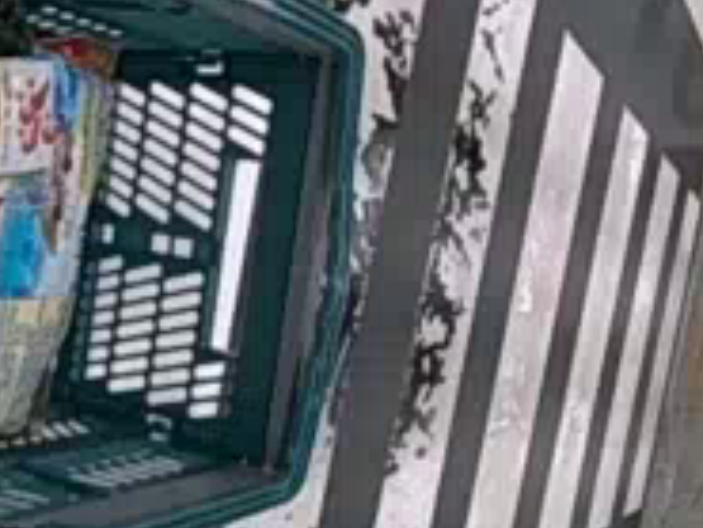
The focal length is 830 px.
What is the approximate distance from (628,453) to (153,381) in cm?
530.1

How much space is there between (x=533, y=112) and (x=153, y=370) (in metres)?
2.746

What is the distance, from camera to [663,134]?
459.5 cm

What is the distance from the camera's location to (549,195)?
320.6 centimetres

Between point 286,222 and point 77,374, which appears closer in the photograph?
point 286,222

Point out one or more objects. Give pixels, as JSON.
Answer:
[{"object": "crate", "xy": [324, 279]}]

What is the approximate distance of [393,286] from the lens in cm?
228.5

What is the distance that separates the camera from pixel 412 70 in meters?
2.193

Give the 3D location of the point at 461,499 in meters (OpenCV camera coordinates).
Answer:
(0.396, 0.851, 2.949)

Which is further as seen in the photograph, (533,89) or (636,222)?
(636,222)

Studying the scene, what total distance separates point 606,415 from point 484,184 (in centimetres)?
234.7

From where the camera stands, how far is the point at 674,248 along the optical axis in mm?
5352

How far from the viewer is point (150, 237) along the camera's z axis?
366 mm

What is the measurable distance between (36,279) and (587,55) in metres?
3.318

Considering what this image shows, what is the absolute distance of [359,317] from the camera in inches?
85.13

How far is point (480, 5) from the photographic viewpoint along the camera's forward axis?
8.098ft

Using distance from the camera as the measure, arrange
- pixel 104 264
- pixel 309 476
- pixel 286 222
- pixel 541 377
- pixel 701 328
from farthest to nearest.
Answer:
pixel 701 328 → pixel 541 377 → pixel 309 476 → pixel 104 264 → pixel 286 222

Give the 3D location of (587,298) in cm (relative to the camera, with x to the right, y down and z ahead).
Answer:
(109.2, 16.1, 384.3)
